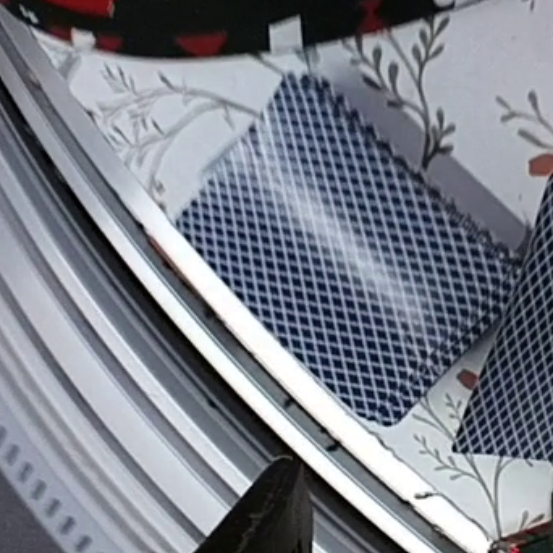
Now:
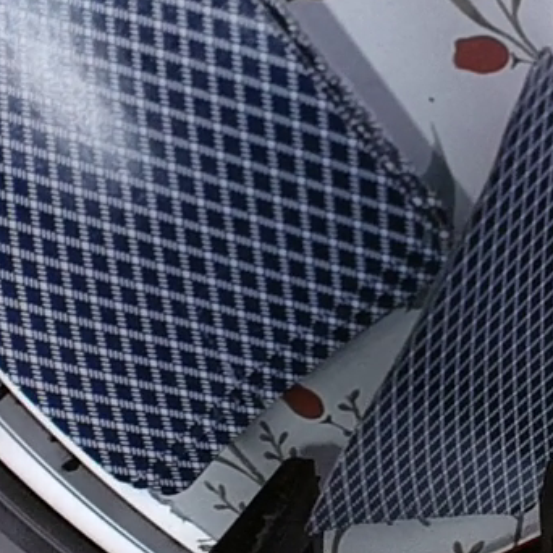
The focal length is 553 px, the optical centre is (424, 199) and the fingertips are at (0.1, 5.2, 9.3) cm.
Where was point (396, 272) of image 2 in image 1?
[497, 294]
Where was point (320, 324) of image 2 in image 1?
[463, 325]
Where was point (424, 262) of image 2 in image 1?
[511, 287]
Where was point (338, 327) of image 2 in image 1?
[473, 326]
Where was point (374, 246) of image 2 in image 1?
[483, 281]
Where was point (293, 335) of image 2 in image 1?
[450, 332]
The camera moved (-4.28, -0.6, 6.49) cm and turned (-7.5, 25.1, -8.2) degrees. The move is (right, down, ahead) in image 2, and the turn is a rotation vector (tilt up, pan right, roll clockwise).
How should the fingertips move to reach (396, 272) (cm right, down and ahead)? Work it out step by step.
In image 1: (497, 294)
Lens distortion: small
With the camera's turn undone = (497, 294) rotated by (7.5, -25.1, 8.2) degrees = (240, 214)
Disparity in x = 240 − 396 = -156 px
Pixels from centre = 240 − 424 = -184 px
Depth = (focal length × move right − pixels from centre × move ahead) ÷ disparity = (553 × (-4.28) − (-184) × 6.49) ÷ (-156) = (-2366.84 − (-1194.16)) ÷ (-156) = -1172.68 ÷ (-156) = 7.5 cm
Right of the camera = (x − centre x) × depth ÷ focal length = (396 − 424) × 7.5 ÷ 553 = -0.4 cm
Down from the camera = (y − centre y) × depth ÷ focal length = (272 − 199) × 7.5 ÷ 553 = 1.0 cm
From the fingertips = (right, down, depth) − fingertips = (-0.4, 1.0, 7.5) − (0.1, 5.2, 9.3) = (-0.5, -4.2, -1.8) cm
Would closing now pinch that exact spot? no
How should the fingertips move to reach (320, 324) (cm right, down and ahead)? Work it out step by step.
In image 1: (463, 325)
Lens distortion: small
With the camera's turn undone = (463, 325) rotated by (7.5, -25.1, 8.2) degrees = (199, 242)
Disparity in x = 199 − 320 = -121 px
Pixels from centre = 199 − 424 = -225 px
Depth = (focal length × move right − pixels from centre × move ahead) ÷ disparity = (553 × (-4.28) − (-225) × 6.49) ÷ (-121) = (-2366.84 − (-1460.25)) ÷ (-121) = -906.59 ÷ (-121) = 7.5 cm
Right of the camera = (x − centre x) × depth ÷ focal length = (320 − 424) × 7.5 ÷ 553 = -1.4 cm
Down from the camera = (y − centre y) × depth ÷ focal length = (324 − 199) × 7.5 ÷ 553 = 1.7 cm
From the fingertips = (right, down, depth) − fingertips = (-1.4, 1.7, 7.5) − (0.1, 5.2, 9.3) = (-1.5, -3.5, -1.8) cm
Would closing now pinch that exact spot? no
